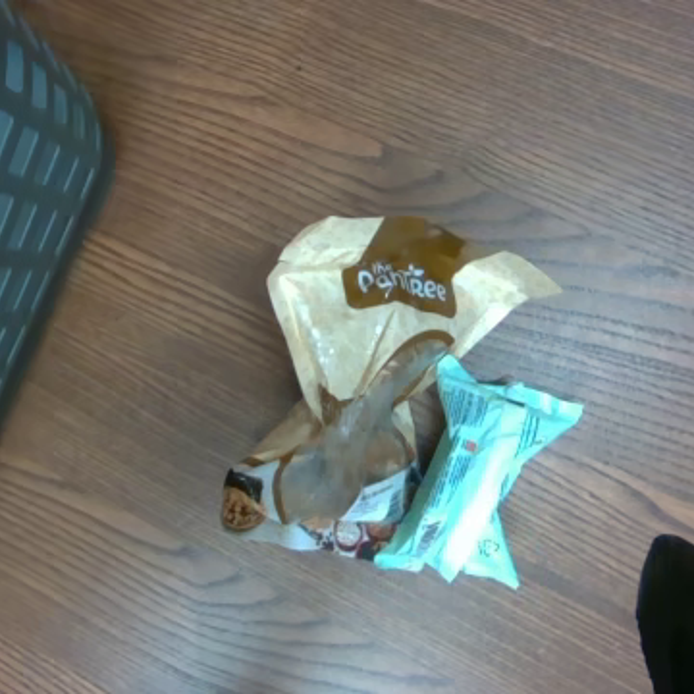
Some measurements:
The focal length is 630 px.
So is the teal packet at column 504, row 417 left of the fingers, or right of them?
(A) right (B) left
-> (A) right
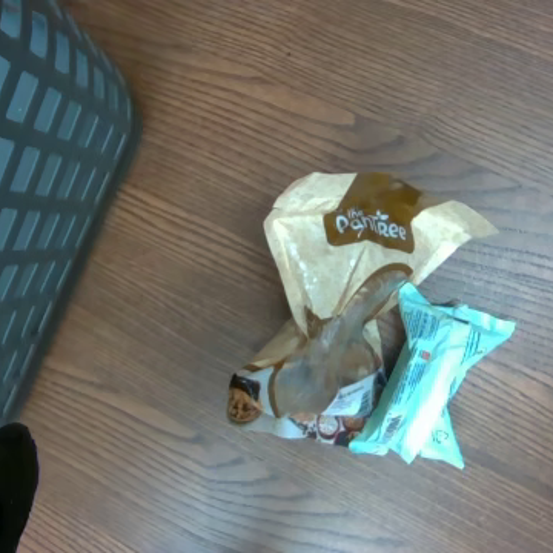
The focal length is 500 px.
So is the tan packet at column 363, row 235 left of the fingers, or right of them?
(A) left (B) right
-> (B) right
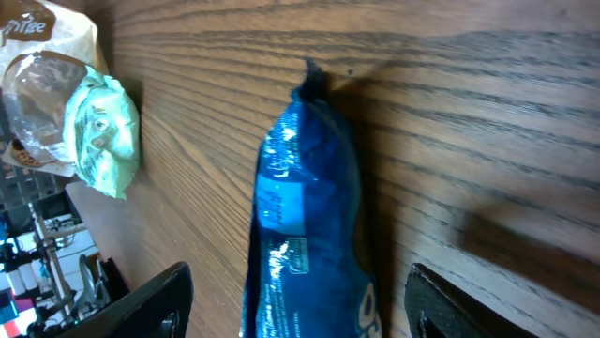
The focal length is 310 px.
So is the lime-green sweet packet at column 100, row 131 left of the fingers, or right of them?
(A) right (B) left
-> (B) left
